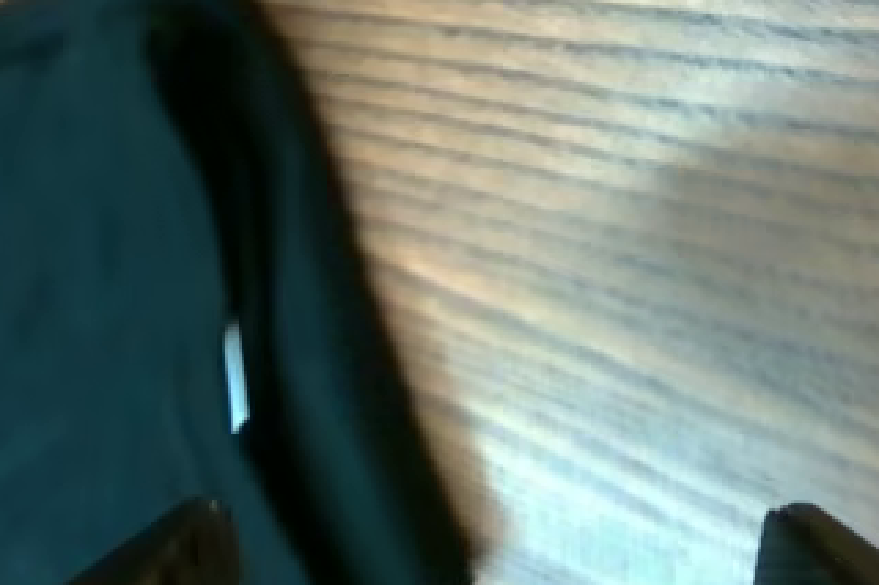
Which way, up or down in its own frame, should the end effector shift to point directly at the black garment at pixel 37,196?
Move down.
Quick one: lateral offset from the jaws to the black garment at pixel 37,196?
Close to 12.4 cm to the left.
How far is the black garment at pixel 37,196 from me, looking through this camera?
Depth: 23.9 cm.
